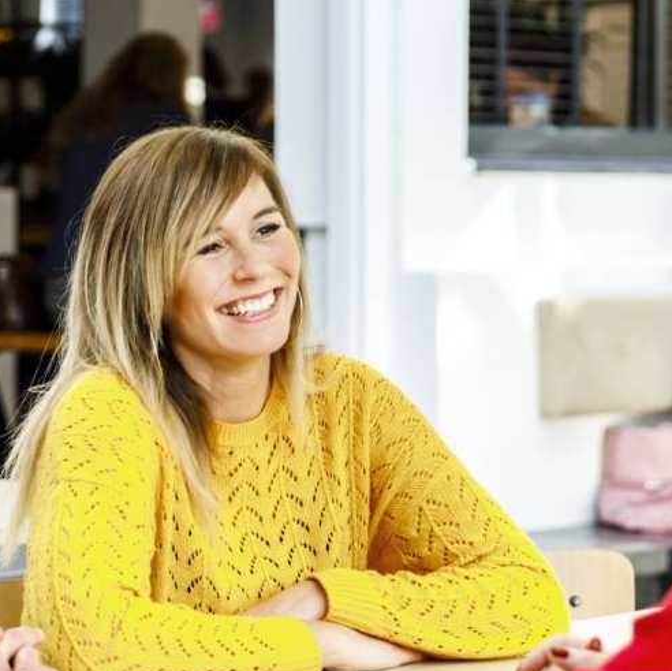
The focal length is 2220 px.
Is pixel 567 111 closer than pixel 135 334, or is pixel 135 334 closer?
pixel 135 334

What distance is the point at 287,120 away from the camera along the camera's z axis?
600 centimetres

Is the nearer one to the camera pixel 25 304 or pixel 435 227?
pixel 435 227

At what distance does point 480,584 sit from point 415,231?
11.6ft

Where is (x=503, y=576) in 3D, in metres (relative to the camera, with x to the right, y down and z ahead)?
(0.19, 0.27, 2.50)

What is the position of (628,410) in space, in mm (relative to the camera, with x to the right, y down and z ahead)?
(858, 220, 6489)

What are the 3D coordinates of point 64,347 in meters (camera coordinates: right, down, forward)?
(-0.32, 0.01, 2.58)

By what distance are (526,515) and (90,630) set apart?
4195 mm

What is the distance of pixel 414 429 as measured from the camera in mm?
2654

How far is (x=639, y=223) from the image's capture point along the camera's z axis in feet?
21.8

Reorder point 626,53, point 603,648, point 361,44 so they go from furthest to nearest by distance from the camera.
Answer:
1. point 626,53
2. point 361,44
3. point 603,648

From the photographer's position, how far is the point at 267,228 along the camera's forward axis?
2650 mm

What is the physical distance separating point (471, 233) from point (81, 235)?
3567mm

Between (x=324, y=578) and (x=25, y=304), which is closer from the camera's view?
(x=324, y=578)

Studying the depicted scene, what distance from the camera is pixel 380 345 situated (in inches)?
234

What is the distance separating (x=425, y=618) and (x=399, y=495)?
0.27 metres

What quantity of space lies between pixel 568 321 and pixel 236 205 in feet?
12.2

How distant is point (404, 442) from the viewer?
8.65 ft

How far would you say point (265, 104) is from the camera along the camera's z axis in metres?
11.2

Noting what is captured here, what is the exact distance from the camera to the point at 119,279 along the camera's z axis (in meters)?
2.57

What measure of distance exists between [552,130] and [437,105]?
2.43ft

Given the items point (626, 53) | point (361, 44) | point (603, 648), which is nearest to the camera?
point (603, 648)

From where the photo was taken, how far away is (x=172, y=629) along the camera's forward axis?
2.19m
